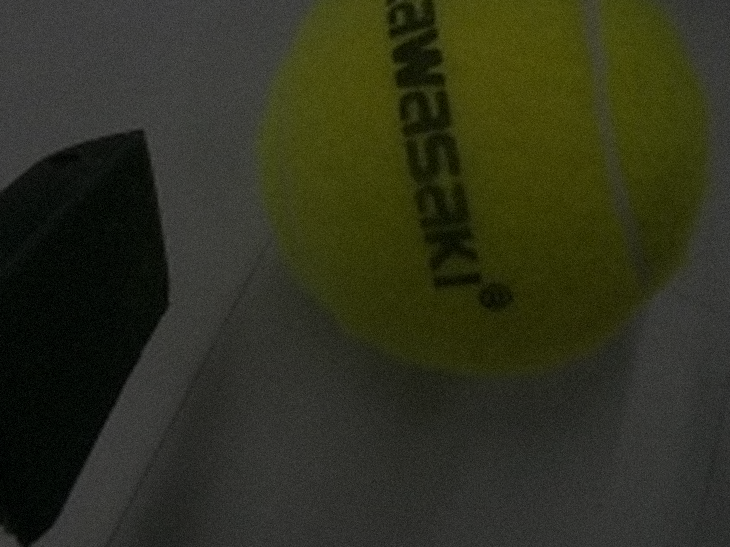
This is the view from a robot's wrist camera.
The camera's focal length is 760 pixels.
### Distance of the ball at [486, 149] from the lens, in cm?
The ball at [486, 149] sits about 8.6cm away.

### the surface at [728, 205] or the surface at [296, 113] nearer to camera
Closer: the surface at [296, 113]

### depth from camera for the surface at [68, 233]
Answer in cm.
Approximately 8.2cm.

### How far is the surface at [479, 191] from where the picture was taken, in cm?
Somewhere near 8.7cm.

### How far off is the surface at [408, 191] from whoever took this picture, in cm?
I'd say 8.9cm.

